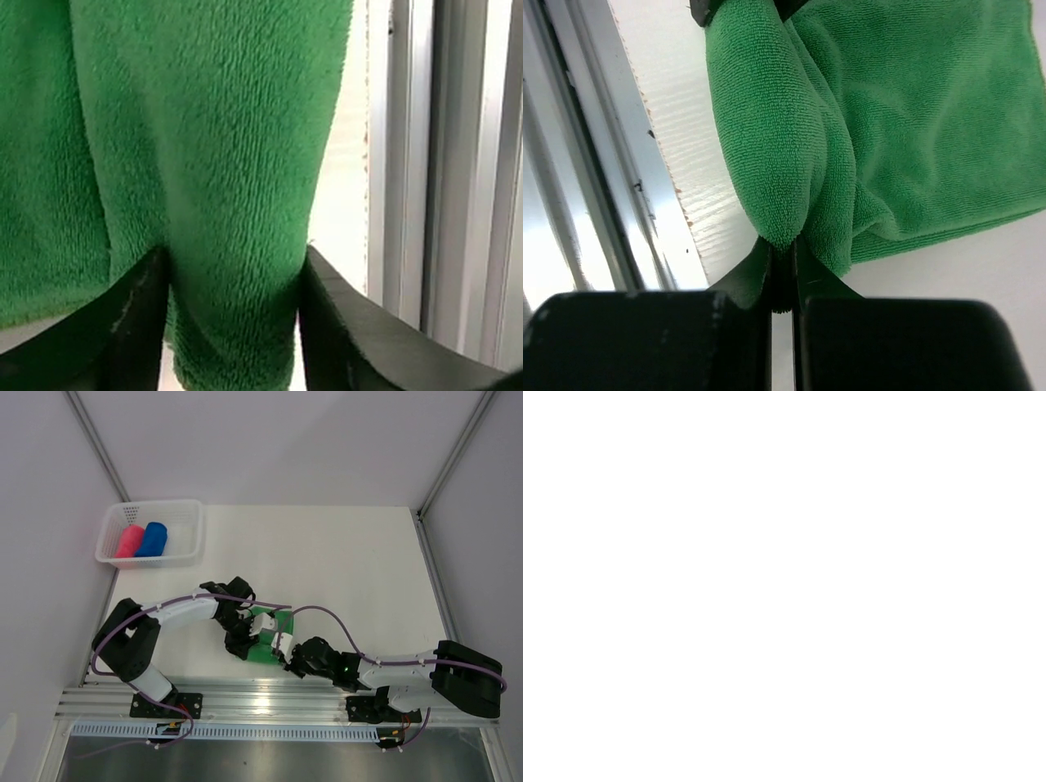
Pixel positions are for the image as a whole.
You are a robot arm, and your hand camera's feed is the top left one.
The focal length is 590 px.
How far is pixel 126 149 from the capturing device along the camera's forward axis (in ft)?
0.425

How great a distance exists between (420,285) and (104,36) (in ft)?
0.560

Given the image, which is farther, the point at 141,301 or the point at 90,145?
the point at 90,145

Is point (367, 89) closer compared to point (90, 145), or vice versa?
point (90, 145)

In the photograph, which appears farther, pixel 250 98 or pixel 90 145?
pixel 90 145

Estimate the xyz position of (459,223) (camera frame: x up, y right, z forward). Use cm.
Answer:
(-1.0, 7.5, 22.4)

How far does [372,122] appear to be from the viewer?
0.676ft

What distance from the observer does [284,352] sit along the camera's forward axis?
136 mm

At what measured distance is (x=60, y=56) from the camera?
0.135m

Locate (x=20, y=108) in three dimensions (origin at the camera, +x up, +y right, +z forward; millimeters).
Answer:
(20, -57, 134)

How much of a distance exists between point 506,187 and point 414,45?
6.5 centimetres

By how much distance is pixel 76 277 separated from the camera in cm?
14.7

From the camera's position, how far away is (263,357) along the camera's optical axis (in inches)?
5.26

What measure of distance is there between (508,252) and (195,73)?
0.553ft

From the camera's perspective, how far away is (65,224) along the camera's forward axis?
0.142 m

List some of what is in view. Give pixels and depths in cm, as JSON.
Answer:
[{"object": "green towel", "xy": [220, 56], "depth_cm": 11.1}, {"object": "rail", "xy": [502, 129], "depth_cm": 21.2}]

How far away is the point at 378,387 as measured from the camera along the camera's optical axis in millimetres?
70
